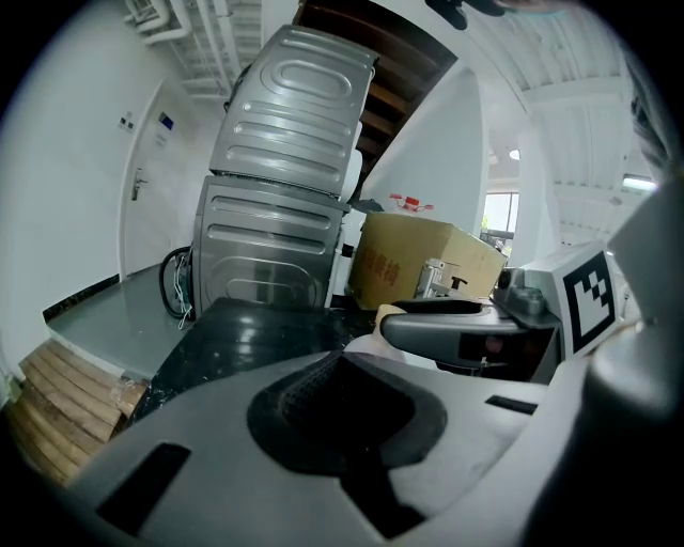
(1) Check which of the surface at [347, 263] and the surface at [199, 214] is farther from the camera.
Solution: the surface at [347, 263]
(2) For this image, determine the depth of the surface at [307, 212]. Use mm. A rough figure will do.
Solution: about 530 mm
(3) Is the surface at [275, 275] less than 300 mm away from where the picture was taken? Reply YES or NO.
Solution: NO
